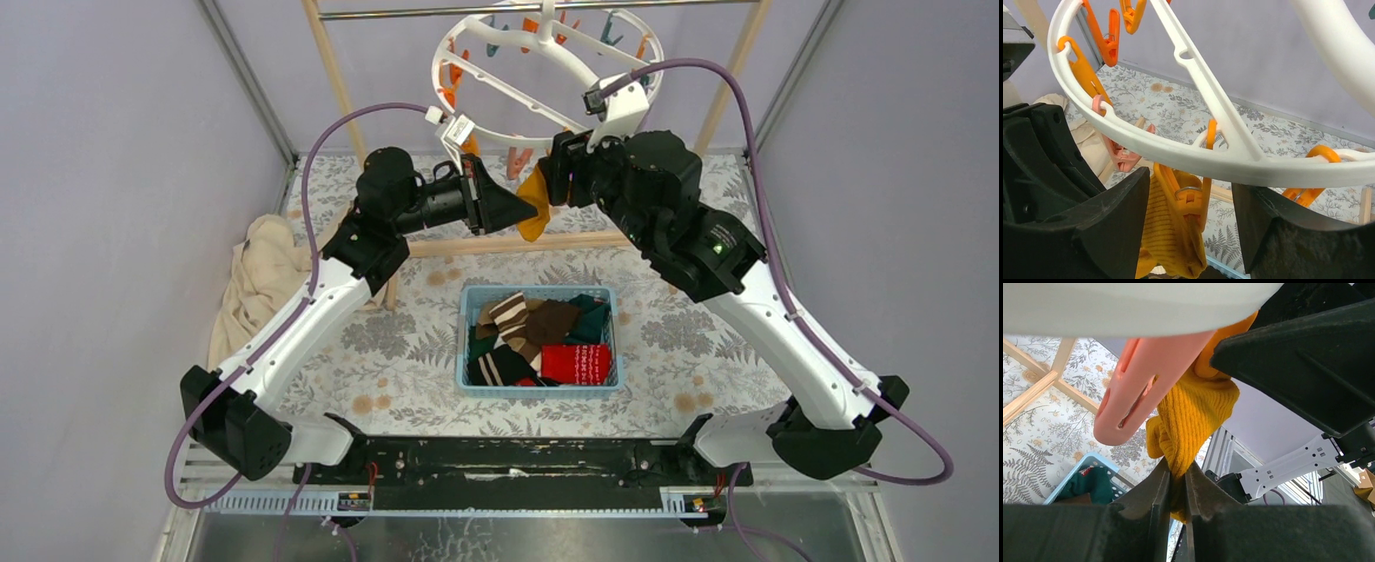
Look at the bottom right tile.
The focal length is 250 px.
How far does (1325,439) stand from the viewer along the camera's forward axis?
0.463 m

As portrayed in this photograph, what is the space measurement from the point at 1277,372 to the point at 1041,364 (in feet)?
1.975

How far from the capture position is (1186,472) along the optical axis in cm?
11.2

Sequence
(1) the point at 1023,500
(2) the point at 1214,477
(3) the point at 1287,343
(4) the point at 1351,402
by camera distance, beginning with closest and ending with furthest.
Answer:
(3) the point at 1287,343 → (4) the point at 1351,402 → (1) the point at 1023,500 → (2) the point at 1214,477

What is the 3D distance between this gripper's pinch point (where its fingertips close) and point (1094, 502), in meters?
0.338

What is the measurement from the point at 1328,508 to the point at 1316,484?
1257mm

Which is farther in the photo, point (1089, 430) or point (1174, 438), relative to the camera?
point (1089, 430)

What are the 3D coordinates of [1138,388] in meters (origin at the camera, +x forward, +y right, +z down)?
(0.088, -0.018, -0.012)

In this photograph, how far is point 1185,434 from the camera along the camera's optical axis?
0.117 meters

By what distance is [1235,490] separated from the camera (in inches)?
21.44

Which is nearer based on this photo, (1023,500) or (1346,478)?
(1023,500)

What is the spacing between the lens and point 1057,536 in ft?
0.099

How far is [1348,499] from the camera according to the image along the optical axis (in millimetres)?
3424

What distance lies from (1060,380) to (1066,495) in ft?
0.884

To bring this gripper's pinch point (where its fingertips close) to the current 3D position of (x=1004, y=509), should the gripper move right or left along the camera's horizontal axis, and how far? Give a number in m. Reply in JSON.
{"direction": "left", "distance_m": 0.018}

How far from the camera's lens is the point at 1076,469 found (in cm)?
40.7

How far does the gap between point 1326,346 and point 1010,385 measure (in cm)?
57.5

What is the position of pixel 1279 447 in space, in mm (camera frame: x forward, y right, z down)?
(876, 316, 86)

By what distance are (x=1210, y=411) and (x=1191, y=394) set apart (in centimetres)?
1.4

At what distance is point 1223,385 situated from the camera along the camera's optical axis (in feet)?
0.447

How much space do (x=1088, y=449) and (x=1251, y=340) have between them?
1.639ft

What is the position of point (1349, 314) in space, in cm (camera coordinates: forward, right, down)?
(9.8, 6.2, -4.2)

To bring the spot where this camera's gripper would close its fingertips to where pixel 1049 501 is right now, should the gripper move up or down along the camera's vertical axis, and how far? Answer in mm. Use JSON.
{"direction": "down", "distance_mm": 96}

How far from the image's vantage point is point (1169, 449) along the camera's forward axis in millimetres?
118

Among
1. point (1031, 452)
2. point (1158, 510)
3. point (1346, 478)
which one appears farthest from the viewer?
point (1346, 478)

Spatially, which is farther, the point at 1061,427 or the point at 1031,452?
the point at 1061,427

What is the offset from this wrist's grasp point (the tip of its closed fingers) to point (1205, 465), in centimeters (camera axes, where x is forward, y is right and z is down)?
(58.6, 5.4, 10.7)
